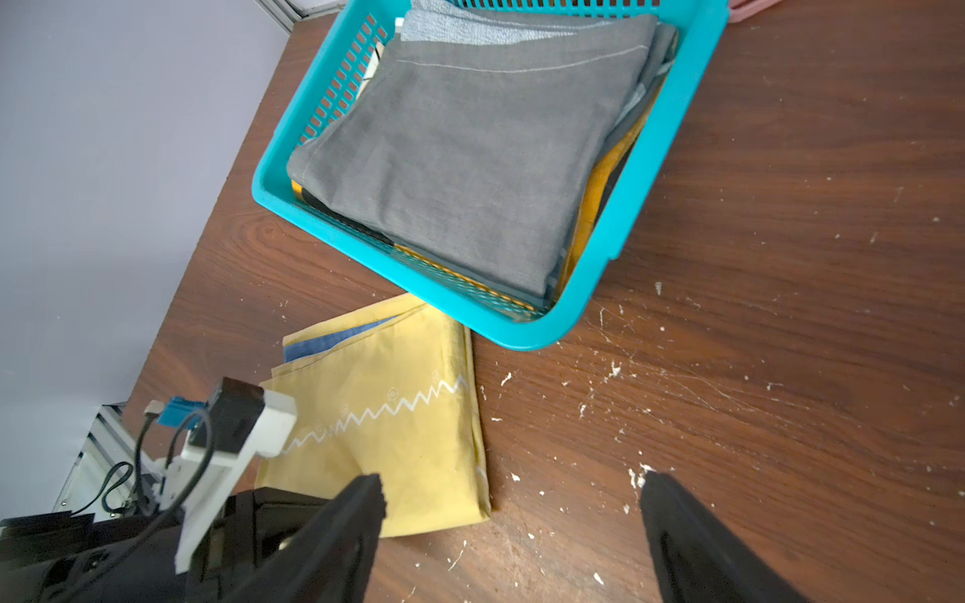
Would the tool's pointing direction hit within 1.3 inches of the basket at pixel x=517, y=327?
yes
What forward distance along the gripper's axis separates the fingertips from the basket? Tell me briefly.
About 3.7 inches.
